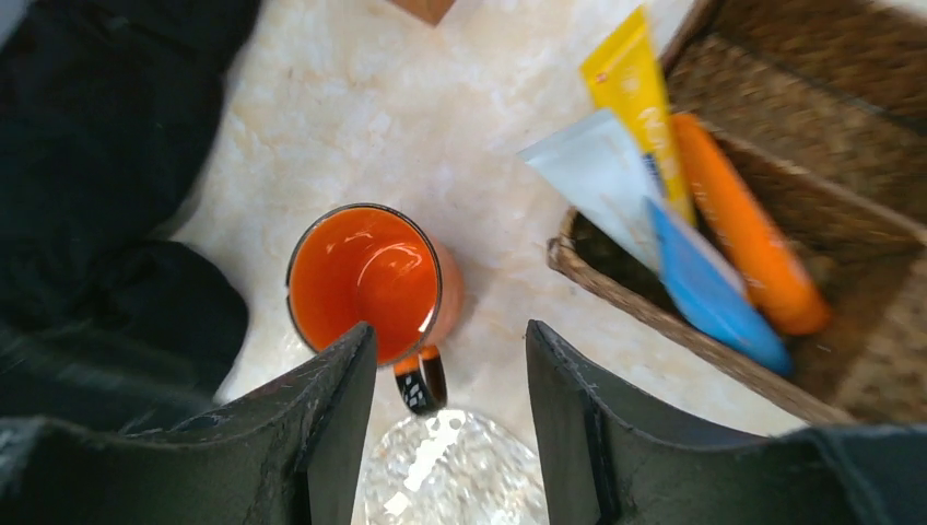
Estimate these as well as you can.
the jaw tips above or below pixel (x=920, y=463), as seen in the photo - Above.
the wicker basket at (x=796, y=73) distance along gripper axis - 209 mm.
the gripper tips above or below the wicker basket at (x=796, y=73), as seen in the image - Below.
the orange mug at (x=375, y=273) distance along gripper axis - 121 mm.
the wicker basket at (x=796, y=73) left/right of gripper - Right.
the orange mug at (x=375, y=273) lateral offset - Left: 55 mm.
